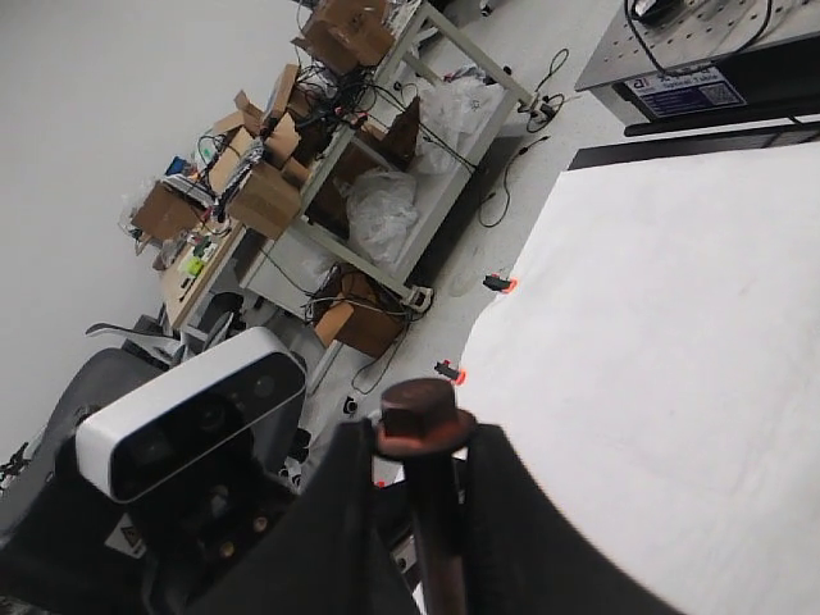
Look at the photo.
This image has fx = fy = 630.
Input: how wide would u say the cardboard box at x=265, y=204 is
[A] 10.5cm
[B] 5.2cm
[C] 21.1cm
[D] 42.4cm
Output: C
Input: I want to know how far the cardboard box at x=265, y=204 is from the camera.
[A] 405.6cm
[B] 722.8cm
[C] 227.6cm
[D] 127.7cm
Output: C
